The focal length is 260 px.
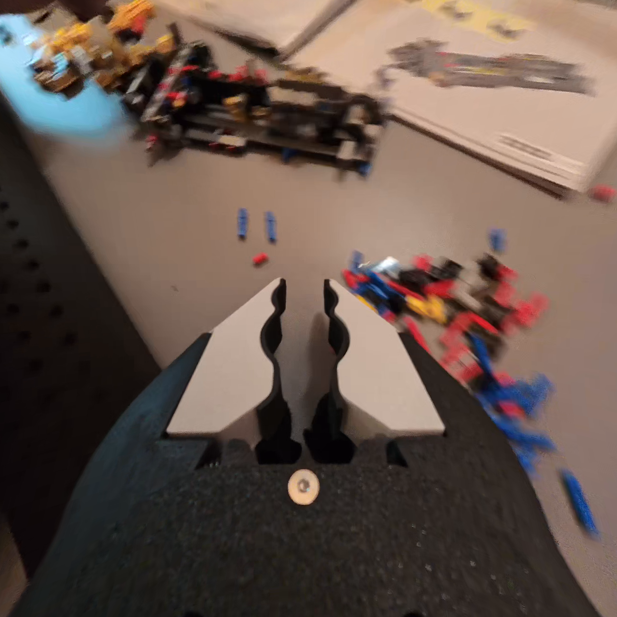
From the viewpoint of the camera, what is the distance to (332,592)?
0.038 metres

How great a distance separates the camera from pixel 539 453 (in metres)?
0.137

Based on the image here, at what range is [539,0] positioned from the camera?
234 millimetres

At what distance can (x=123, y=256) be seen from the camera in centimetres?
19.8

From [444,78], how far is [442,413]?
278 mm

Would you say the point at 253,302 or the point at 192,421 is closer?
the point at 192,421

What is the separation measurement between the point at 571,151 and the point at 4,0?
447mm

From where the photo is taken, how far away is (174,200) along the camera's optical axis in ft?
0.688

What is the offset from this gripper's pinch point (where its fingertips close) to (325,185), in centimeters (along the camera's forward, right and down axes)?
(4.8, 1.4, -8.0)

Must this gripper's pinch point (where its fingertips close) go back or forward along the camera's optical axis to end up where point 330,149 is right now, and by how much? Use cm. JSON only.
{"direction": "forward", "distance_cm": 4.9}

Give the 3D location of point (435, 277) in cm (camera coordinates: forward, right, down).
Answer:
(16.4, 8.1, -2.0)

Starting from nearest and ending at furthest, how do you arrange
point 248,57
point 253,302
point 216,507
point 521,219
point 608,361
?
point 216,507, point 253,302, point 608,361, point 521,219, point 248,57

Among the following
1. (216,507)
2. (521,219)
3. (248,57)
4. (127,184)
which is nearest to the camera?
(216,507)

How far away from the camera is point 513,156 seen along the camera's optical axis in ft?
0.620

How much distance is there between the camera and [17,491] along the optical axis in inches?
5.29

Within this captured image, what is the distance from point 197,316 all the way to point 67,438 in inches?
3.65

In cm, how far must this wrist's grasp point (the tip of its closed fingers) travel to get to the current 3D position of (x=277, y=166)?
11.8

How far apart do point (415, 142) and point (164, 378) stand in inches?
9.27

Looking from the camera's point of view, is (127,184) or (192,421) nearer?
(192,421)

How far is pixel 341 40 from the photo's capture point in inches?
9.50

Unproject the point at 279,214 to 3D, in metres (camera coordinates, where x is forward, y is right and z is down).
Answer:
(0.197, -0.022, -0.071)

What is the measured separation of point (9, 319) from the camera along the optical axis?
0.166 m

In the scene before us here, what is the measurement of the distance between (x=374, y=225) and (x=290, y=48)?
0.642 feet

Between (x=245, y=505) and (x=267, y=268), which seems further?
(x=267, y=268)

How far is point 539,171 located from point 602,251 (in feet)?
0.221

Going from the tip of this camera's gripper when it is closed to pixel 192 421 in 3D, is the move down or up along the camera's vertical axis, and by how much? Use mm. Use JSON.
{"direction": "down", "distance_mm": 44}

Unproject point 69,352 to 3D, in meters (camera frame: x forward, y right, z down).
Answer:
(0.155, -0.143, 0.026)
